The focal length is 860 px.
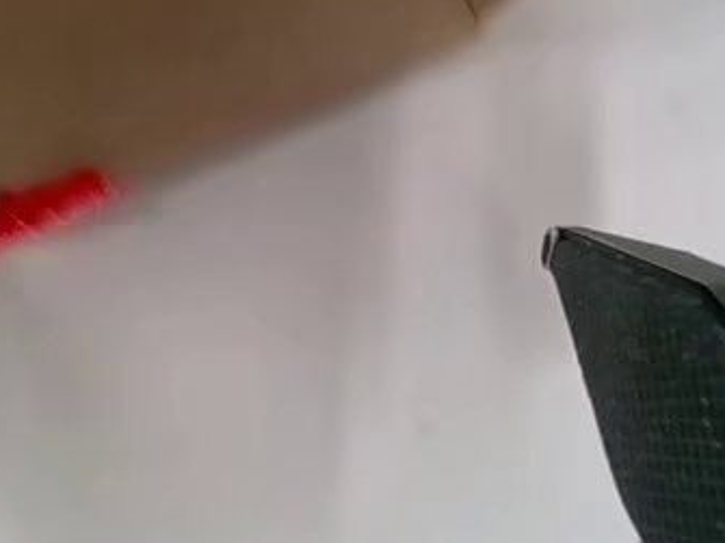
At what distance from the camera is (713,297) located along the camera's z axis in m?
0.078

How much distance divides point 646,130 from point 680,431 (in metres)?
0.066

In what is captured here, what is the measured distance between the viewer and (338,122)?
0.128 m

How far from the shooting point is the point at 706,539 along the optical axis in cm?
8.0

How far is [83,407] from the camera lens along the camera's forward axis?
0.110 metres

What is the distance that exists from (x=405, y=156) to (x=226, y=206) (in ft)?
0.092

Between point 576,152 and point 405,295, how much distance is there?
0.113 ft

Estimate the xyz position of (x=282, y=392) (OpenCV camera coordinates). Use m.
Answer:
(-0.011, 0.017, 0.120)

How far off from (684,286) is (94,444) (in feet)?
0.239

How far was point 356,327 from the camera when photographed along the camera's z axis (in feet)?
0.406

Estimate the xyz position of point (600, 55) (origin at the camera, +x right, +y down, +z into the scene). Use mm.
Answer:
(36, -34, 136)

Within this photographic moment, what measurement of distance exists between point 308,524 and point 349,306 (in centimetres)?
3.0

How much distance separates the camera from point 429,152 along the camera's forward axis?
13.0 centimetres

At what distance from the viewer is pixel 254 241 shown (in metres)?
0.122

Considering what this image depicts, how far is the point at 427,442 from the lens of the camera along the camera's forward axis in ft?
0.402

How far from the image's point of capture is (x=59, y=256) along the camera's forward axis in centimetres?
11.2

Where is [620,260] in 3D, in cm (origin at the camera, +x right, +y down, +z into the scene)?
(2.7, -0.1, 9.5)
